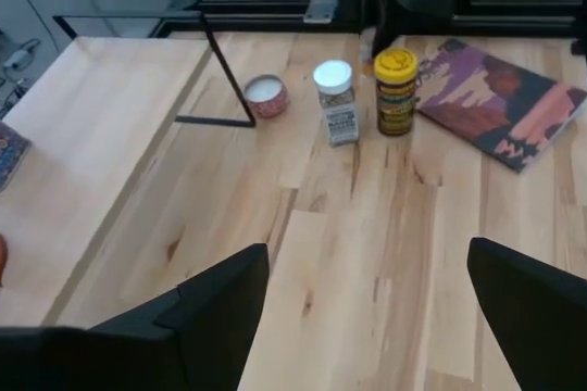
what's the side-to-side gap from the fingers to the yellow-lidded spice jar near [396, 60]
(in meters)
right by 0.057 m
Give the along-axis distance from the fingertip plane to the yellow-lidded spice jar. (in meters)
0.330 m
How far vertically does the yellow-lidded spice jar sit from the gripper's forward line, in the gripper's own frame? (in meters)
up by 0.067 m
